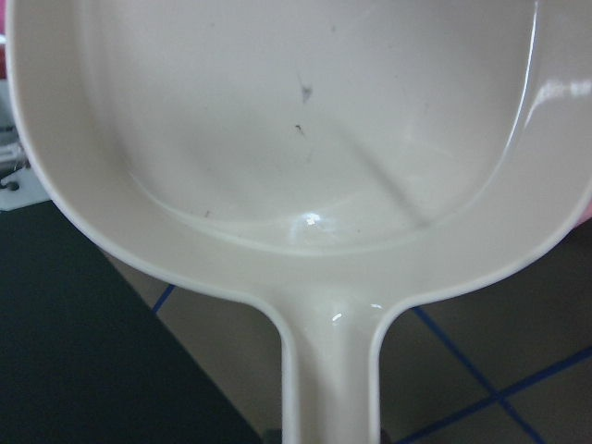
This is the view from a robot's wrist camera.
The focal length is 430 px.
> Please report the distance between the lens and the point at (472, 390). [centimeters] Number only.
51.2
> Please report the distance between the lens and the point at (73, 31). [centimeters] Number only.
17.9
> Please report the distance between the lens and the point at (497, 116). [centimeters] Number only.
18.9
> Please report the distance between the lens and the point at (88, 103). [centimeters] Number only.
18.3
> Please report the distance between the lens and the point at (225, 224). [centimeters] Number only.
18.9
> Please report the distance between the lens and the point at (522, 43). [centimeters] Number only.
18.5
